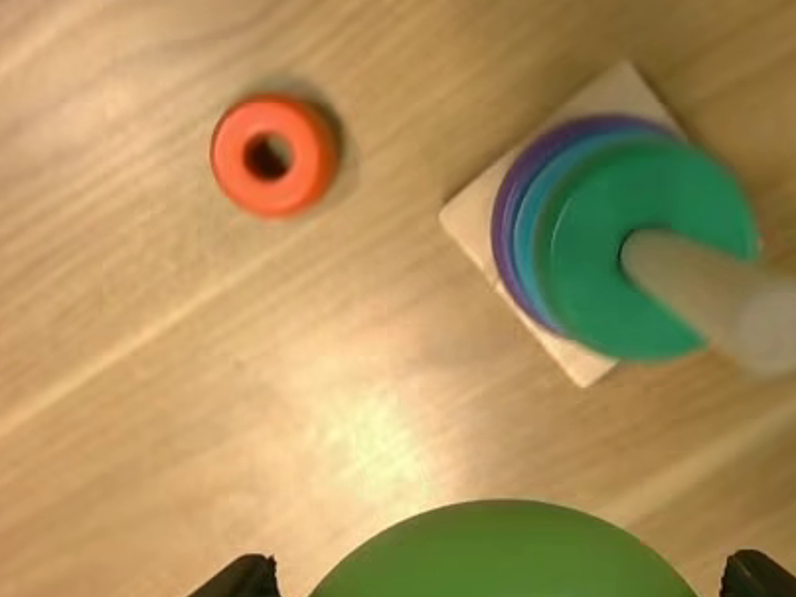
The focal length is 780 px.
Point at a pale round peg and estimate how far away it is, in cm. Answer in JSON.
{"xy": [751, 313], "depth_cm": 10.9}
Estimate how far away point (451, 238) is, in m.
0.293
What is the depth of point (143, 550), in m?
0.320
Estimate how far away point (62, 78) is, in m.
0.280
